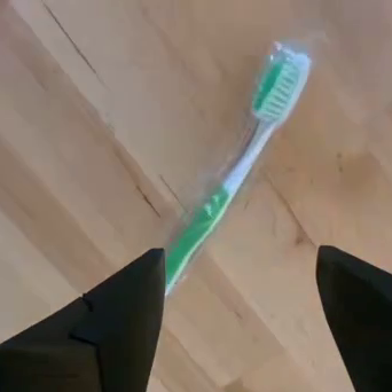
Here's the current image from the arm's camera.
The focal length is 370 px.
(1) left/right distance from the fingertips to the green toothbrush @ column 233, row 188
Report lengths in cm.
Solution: left by 0.1 cm
